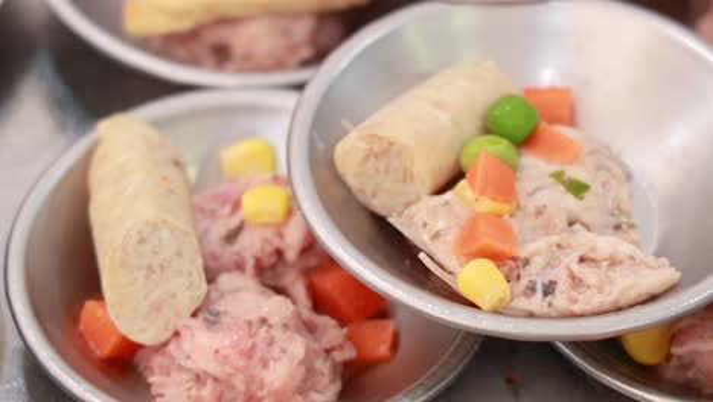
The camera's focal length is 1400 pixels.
Operator: From where this photo was taken, how far away is the green pea seen at (489, 146)? Use mm.
Robot: The depth is 227 mm.
Operator: The diced vegetable seen at (343, 294) is how far from the camera? Use mm.
Robot: Maybe 230 mm.
Operator: How far into the scene is the spring roll seen at (143, 230), counting from the camera? Use mm.
Robot: The spring roll seen at (143, 230) sits about 219 mm away.
Operator: In this picture, how far from the camera is the shredded chicken seen at (553, 241)? Use mm.
Robot: Its depth is about 215 mm.
Operator: Along the viewing direction, how far away is the pale pink meat mixture seen at (255, 41)? Use mm.
Robot: Maybe 271 mm.
Operator: Next, the distance between the green pea seen at (489, 146) and the shredded chicken seen at (553, 241). Use mm.
Robot: That's roughly 21 mm.
